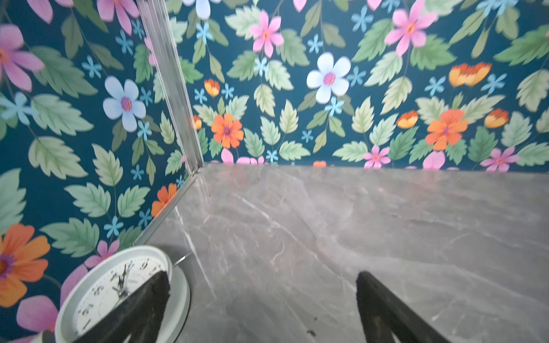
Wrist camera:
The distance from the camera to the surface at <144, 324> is 0.065 m.
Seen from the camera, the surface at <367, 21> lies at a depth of 0.350 m.
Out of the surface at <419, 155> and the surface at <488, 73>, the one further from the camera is the surface at <419, 155>.
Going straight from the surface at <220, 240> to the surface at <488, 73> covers 0.555 m.
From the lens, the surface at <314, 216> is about 0.335 m away.
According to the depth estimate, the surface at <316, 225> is 0.318 m from the camera.
